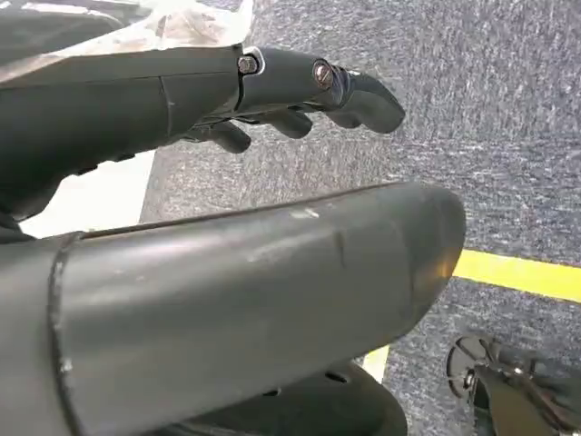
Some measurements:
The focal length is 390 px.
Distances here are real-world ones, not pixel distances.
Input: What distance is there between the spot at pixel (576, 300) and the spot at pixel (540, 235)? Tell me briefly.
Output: Roughly 98 mm.
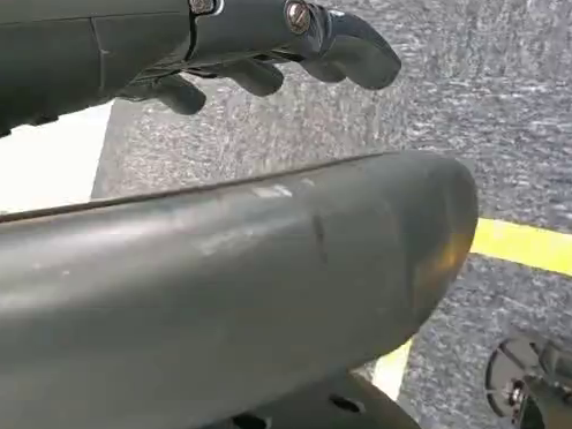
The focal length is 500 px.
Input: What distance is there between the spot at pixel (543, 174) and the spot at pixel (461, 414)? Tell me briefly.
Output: Roughly 316 mm.
